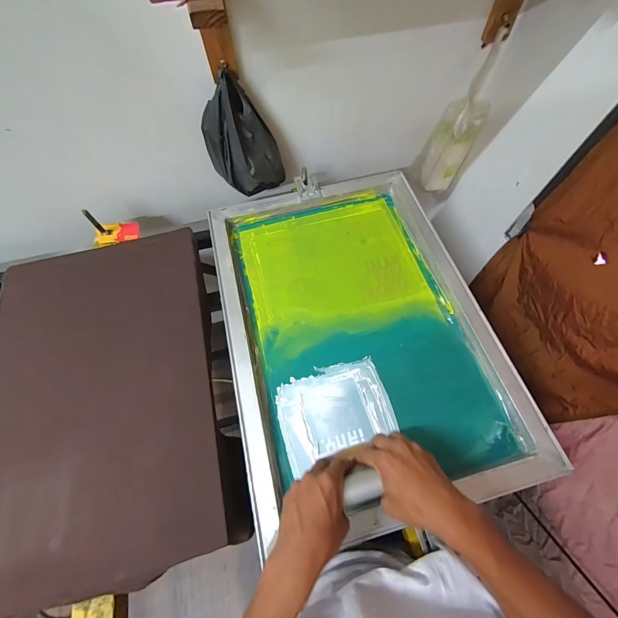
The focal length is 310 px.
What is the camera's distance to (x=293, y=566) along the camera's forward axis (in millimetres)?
303

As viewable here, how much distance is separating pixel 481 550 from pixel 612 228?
53.0cm

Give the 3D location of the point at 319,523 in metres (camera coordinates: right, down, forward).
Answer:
(0.011, 0.226, 0.326)

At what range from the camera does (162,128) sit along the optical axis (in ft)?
2.465

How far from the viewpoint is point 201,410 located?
591 mm

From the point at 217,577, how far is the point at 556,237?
4.905ft

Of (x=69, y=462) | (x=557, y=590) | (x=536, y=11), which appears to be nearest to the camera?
(x=557, y=590)

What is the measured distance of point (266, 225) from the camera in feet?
2.340

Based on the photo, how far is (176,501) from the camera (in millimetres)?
502

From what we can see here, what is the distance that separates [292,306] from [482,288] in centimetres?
58.0

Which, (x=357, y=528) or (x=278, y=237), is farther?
(x=278, y=237)

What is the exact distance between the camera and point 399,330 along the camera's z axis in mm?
585

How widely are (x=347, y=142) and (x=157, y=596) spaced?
5.088 feet

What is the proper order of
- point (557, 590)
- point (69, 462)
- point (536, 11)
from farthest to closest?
point (536, 11)
point (69, 462)
point (557, 590)

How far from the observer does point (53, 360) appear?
59.5 centimetres

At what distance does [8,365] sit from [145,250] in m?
0.331

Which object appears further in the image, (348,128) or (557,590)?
(348,128)

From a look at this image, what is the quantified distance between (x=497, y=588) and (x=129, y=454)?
0.544 meters

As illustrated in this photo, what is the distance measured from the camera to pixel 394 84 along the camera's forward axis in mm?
739

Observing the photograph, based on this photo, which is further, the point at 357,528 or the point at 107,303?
the point at 107,303

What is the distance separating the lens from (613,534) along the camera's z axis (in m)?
0.490

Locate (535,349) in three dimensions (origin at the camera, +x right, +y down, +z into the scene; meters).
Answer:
(0.506, 0.091, 0.692)

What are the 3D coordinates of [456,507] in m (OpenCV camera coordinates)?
(0.153, 0.206, 0.321)
